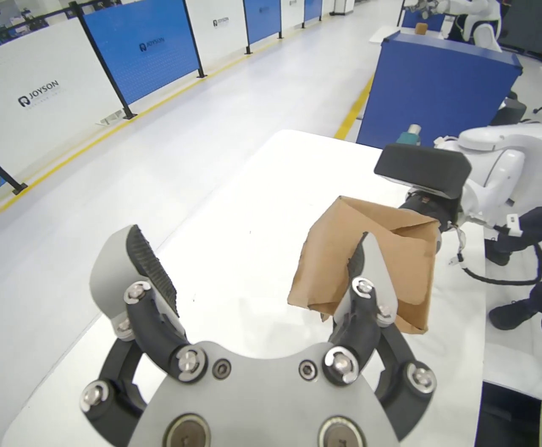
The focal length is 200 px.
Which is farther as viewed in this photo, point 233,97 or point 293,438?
point 233,97

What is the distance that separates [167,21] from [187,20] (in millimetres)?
325

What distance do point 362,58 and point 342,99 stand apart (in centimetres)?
161.5

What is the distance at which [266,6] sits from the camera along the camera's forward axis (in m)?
3.417

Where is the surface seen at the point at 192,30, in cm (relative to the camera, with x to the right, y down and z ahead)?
(-94.7, -266.8, 257.8)

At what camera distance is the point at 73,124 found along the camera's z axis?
193.6 cm

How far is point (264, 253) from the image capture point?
1.369ft

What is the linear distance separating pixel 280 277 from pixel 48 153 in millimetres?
2763

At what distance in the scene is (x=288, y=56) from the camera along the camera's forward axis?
3276 millimetres

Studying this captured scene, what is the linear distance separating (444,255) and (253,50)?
15.635 feet

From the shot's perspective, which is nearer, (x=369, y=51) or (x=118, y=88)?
(x=118, y=88)

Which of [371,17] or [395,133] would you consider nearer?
[395,133]

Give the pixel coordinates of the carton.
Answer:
(401, 249)

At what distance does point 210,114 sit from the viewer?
2235mm

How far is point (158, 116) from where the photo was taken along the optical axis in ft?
7.599

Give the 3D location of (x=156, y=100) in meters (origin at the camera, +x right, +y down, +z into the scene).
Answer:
(-1.395, -1.662, 2.578)

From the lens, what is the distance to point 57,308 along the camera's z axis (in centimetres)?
104.1

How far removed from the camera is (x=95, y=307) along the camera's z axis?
3.430ft
